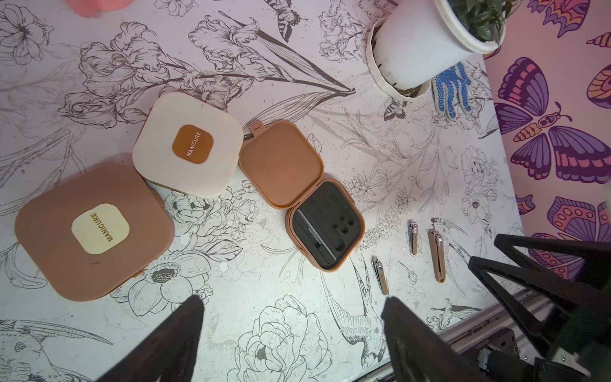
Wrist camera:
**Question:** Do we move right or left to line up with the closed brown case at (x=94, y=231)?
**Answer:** left

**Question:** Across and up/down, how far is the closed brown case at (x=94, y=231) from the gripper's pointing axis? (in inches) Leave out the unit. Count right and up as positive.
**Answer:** (-7.8, -1.7)

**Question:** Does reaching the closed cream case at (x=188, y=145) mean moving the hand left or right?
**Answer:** left

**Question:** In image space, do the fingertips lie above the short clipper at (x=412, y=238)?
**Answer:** No

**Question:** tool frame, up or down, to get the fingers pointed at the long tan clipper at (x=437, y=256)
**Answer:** down

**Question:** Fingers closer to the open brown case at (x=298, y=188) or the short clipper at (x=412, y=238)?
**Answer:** open brown case

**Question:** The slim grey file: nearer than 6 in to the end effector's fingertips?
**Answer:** No

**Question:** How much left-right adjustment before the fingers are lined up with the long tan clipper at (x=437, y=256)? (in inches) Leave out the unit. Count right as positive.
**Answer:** 10.4

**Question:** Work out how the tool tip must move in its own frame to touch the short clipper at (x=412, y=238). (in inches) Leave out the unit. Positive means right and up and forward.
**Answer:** (8.4, -6.5, 9.6)

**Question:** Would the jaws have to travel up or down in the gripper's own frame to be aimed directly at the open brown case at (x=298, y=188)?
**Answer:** down

